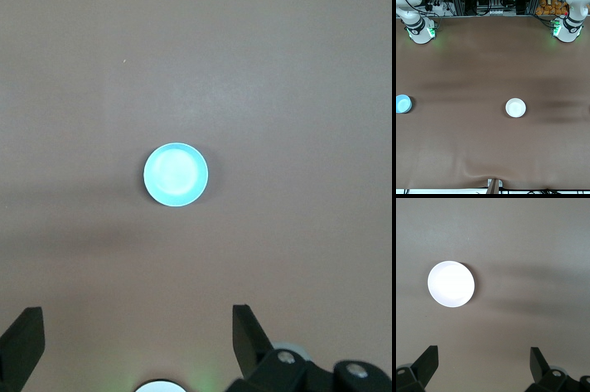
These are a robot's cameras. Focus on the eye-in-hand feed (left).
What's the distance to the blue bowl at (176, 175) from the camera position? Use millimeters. 629 millimeters
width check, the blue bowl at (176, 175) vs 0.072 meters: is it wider yes
